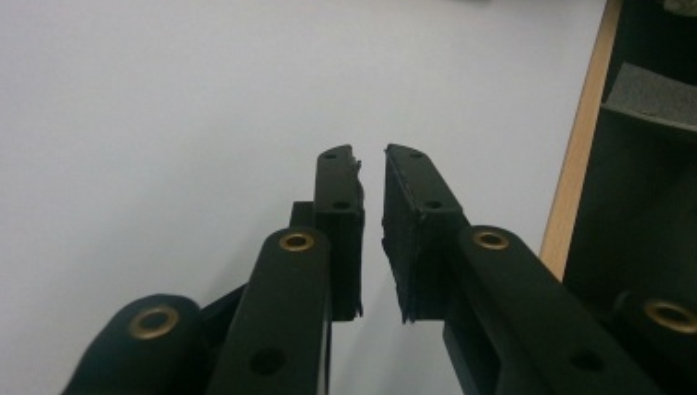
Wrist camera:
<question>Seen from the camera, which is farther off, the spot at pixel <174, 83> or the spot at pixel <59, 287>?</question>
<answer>spot at pixel <174, 83></answer>
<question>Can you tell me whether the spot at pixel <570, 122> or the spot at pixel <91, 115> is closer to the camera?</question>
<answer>spot at pixel <91, 115></answer>
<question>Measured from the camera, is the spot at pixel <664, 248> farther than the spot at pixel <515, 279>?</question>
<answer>Yes.</answer>
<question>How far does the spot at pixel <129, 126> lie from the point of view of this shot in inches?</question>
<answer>6.8</answer>
